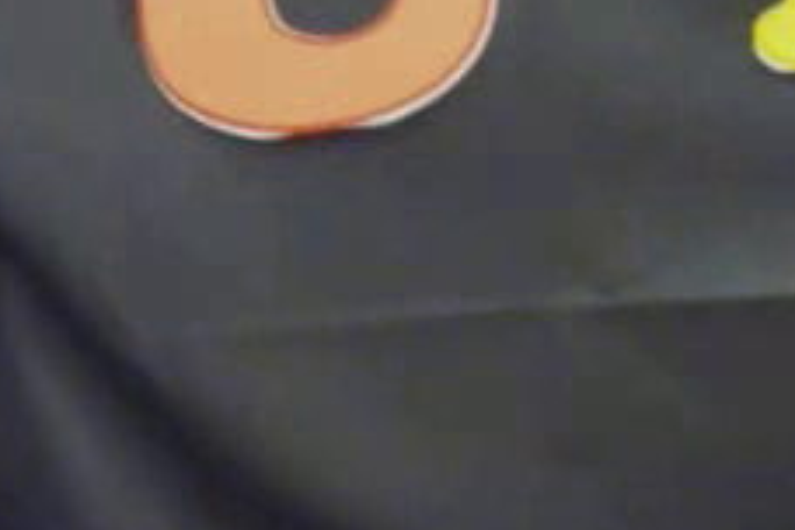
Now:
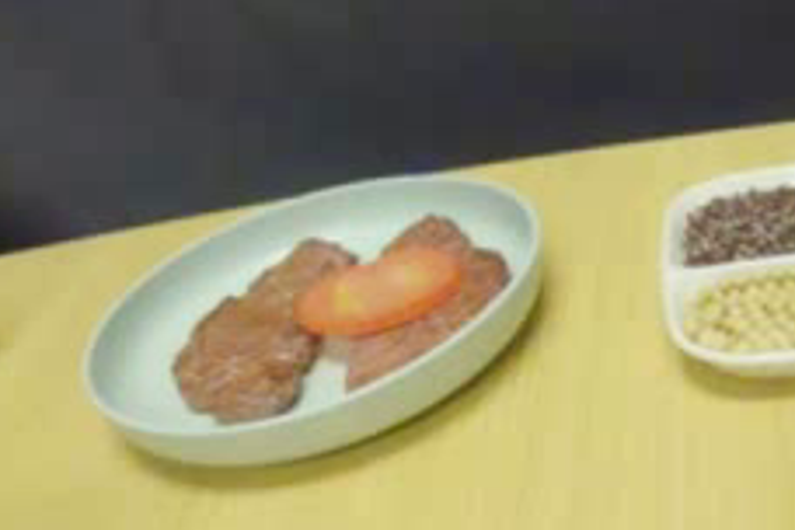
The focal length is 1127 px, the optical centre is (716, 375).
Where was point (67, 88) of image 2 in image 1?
[455, 439]
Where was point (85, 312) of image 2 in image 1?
out of view
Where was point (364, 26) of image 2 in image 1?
[750, 431]
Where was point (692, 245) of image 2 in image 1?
out of view
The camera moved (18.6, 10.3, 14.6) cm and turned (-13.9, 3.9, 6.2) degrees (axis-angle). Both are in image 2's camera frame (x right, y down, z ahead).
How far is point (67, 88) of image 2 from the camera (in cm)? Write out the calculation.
In image 1: (455, 439)
Lens distortion: too large to triangulate
Depth by eye: about 64.0 cm
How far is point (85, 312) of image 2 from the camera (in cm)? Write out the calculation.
In image 1: out of view, so can't triangulate
Depth by eye: about 52.6 cm
